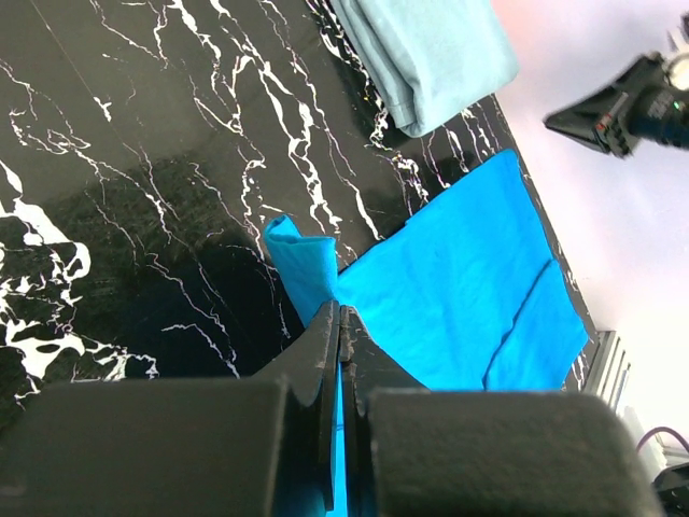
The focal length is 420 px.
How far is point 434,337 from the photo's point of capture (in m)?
0.422

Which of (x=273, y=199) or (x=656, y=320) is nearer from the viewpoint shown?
(x=273, y=199)

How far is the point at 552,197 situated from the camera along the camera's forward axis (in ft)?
2.227

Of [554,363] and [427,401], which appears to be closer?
[427,401]

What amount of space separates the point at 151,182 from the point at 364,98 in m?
0.235

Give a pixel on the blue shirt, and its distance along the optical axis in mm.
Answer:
(475, 290), 480 mm

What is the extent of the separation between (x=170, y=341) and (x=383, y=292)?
193mm

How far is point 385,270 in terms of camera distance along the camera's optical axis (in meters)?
0.392

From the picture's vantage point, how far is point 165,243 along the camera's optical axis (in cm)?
27.0

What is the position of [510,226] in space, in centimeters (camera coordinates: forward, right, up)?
(55.8, 22.0, 4.8)

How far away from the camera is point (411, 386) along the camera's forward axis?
7.9 cm

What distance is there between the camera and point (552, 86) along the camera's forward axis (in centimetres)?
60.6

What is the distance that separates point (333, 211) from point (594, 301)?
0.603m

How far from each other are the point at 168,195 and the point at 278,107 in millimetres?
126

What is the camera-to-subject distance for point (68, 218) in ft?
0.780

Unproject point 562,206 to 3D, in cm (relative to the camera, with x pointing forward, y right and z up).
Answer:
(68.1, 35.3, 9.2)

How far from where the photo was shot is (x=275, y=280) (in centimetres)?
31.8

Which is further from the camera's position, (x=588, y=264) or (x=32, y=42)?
(x=588, y=264)
